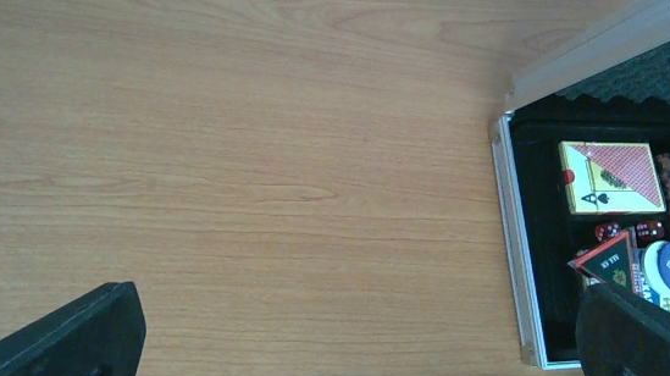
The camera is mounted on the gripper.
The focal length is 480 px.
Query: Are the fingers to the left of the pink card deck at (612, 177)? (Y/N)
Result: Y.
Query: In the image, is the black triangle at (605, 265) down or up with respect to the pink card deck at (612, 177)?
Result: Down.
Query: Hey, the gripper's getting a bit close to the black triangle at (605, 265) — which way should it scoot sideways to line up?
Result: Right.
